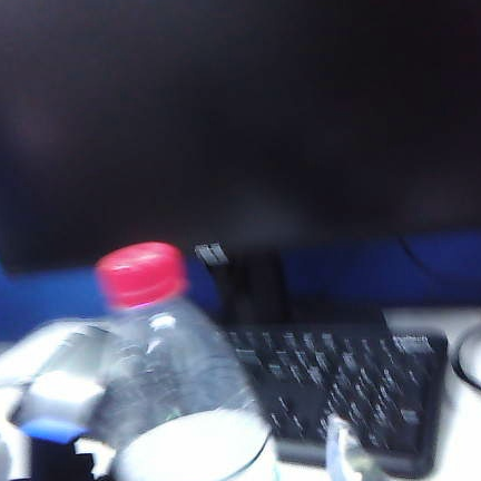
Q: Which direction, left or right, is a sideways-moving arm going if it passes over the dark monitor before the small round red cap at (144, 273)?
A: left
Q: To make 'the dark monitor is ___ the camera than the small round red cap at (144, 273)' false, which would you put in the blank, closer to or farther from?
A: closer to
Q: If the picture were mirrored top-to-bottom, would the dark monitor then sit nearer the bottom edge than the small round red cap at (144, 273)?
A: yes
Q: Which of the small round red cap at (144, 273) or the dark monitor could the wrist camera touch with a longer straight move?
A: the dark monitor
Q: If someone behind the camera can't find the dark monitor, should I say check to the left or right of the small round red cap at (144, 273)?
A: right
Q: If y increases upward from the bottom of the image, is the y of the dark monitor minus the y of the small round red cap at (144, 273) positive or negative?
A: positive
